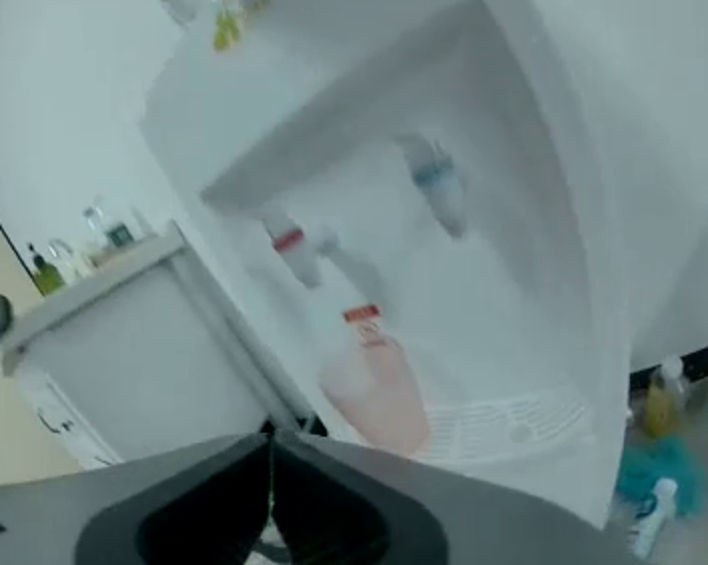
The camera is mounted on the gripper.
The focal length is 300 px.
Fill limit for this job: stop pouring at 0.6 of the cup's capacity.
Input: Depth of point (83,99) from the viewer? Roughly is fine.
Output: 565 mm
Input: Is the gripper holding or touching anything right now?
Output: Nothing that I can see
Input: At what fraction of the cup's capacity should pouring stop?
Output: Pouring should stop at 0.6 of the cup's capacity.
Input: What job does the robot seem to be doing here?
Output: It seems to be getting a drink from a water dispenser, with a pinkish cup placed under one of the taps.
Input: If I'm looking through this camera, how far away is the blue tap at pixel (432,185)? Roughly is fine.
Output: 206 mm
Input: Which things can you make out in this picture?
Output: I can see a white water dispenser with two taps, a pinkish cup-like container, a white cabinet with small bottles on top, and some bottles and a teal item at the lower right.
